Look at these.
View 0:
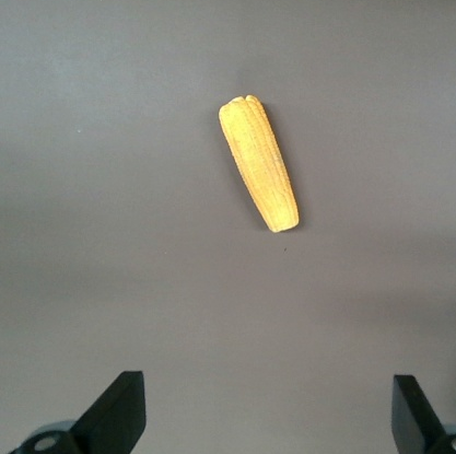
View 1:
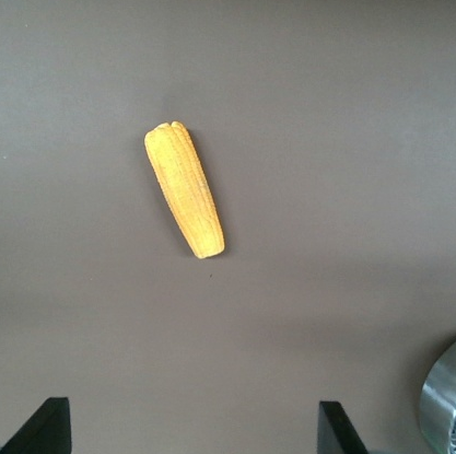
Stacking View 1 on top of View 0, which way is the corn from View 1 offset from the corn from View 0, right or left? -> left
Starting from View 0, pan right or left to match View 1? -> right
